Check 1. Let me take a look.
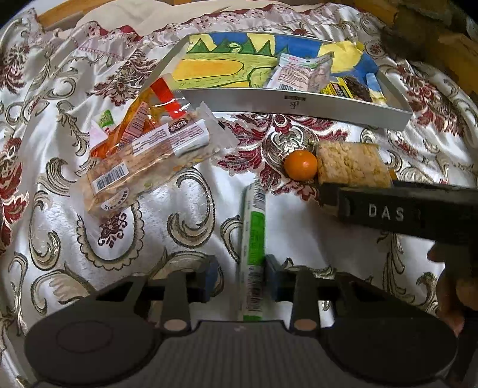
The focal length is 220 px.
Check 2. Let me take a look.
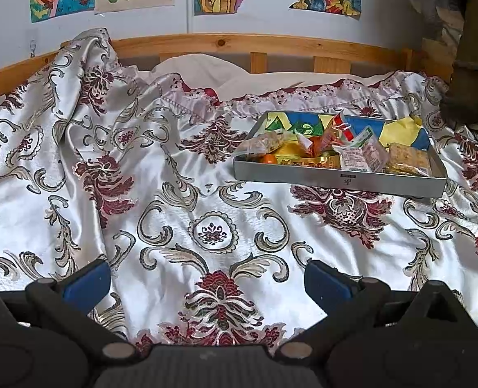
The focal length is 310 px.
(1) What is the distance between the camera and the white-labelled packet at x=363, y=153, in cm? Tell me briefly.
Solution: About 50.6 centimetres.
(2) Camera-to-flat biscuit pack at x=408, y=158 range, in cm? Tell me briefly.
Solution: Its depth is about 45.1 centimetres.
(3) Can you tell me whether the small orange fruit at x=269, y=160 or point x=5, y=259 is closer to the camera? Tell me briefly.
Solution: Point x=5, y=259, I think.
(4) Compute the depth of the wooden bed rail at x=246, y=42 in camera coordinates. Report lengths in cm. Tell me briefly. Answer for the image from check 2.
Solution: Looks like 78.4 centimetres.
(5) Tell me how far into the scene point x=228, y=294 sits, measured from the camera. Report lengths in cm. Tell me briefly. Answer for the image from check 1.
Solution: Maybe 15.1 centimetres.
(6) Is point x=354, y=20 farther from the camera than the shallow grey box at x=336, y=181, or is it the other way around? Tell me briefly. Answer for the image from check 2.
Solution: Point x=354, y=20 is further.
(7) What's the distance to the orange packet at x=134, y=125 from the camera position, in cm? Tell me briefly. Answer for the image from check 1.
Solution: The orange packet at x=134, y=125 sits about 18.2 centimetres away.
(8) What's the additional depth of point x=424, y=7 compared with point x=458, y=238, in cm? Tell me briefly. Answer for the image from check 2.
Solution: Point x=424, y=7 sits 26.7 centimetres further back.
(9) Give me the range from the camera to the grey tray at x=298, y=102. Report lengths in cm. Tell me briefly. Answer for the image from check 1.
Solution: About 22.4 centimetres.
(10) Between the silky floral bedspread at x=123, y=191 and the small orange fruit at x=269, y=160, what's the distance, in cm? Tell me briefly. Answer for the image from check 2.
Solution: approx 23.5 centimetres
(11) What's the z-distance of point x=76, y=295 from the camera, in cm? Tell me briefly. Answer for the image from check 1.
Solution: I'd estimate 11.4 centimetres.
